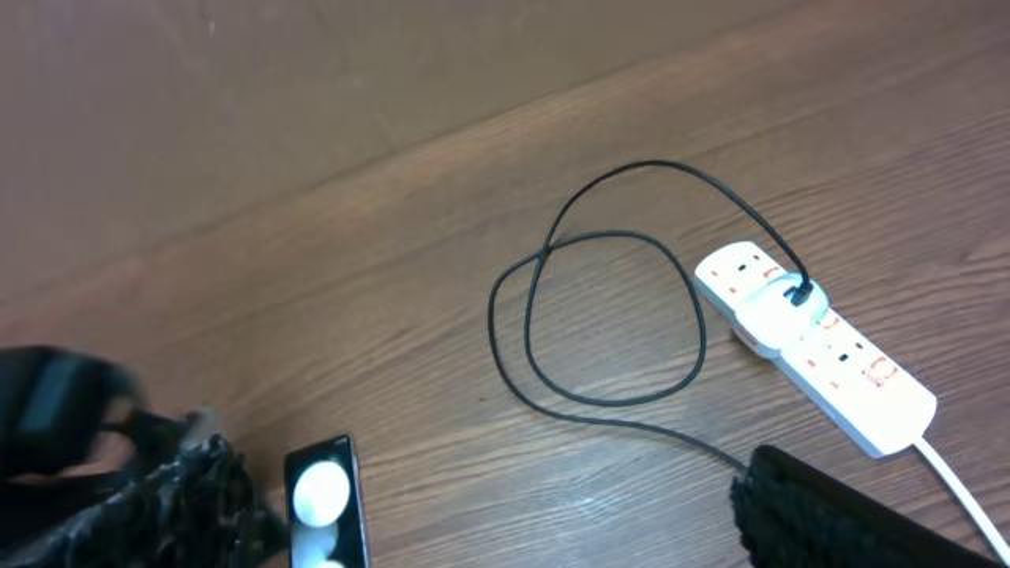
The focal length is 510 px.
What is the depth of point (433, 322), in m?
0.536
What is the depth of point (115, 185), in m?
0.606
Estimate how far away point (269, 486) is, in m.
0.492
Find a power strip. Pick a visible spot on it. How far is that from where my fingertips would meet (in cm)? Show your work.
Where the fingertips would meet: at (499, 470), depth ≈ 9.5 cm
Power strip: at (871, 396), depth ≈ 38.9 cm
Forward = object depth − fingertip depth = 38.9 − 9.5 = 29.4 cm
Right of the fingertips ≈ 28.5 cm
Down from the fingertips ≈ 5.3 cm
Straight-line distance = √(forward² + right² + down²) = √(29.4² + 28.5² + 5.3²) = 41.3 cm
